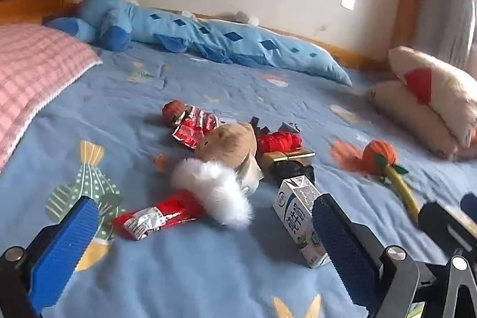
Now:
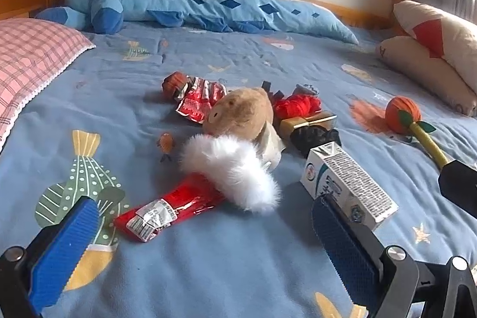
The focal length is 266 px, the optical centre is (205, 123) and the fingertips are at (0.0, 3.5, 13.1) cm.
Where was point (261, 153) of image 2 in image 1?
[241, 179]
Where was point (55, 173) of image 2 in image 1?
[63, 176]
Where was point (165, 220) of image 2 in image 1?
[156, 224]
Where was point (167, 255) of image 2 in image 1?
[154, 252]
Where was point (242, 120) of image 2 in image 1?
[228, 150]
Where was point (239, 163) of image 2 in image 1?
[220, 184]
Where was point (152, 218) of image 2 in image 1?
[145, 221]
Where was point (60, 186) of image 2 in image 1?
[68, 187]
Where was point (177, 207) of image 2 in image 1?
[166, 214]
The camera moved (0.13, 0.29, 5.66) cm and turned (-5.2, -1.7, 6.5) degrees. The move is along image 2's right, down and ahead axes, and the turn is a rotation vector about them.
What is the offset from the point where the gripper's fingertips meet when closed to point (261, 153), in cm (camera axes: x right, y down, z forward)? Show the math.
Match in image 1: (241, 179)
Lens distortion: small
Corrected for the turn = (241, 179) rotated by (5.2, 1.7, -6.5) degrees = (253, 150)
Parallax in x = 253 - 261 = -8 px, too small to triangulate
Depth by eye ≈ 29.3 cm
Right of the camera ≈ 6.3 cm
Down from the camera ≈ 3.4 cm
Offset = (right, down, depth) - fingertips = (6.3, 3.4, 29.3) - (0.0, 3.5, 13.1) = (6.3, -0.1, 16.2) cm
Between the fingers? no
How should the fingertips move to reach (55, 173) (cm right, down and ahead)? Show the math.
Match in image 1: (63, 176)
Lens distortion: too large to triangulate
Depth by eye ≈ 27.0 cm
Right of the camera ≈ -17.5 cm
Down from the camera ≈ 5.9 cm
Offset = (right, down, depth) - fingertips = (-17.5, 5.9, 27.0) - (0.0, 3.5, 13.1) = (-17.5, 2.4, 13.9) cm
Between the fingers? no
